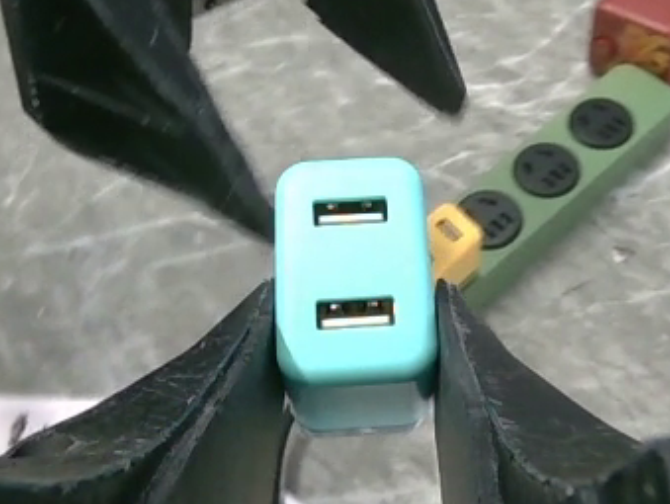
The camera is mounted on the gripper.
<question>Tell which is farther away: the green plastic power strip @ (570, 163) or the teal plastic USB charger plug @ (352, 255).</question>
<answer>green plastic power strip</answer>
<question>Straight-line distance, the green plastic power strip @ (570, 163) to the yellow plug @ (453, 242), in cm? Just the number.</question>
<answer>10.6</answer>
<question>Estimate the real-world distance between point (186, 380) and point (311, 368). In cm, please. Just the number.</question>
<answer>1.6</answer>
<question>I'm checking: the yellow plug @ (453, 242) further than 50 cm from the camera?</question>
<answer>No</answer>
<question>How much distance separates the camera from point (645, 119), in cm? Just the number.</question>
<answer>42.0</answer>
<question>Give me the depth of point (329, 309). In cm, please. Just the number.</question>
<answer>12.6</answer>
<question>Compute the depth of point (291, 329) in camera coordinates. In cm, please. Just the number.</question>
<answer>12.2</answer>
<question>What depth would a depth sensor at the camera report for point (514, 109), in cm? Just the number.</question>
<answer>47.7</answer>
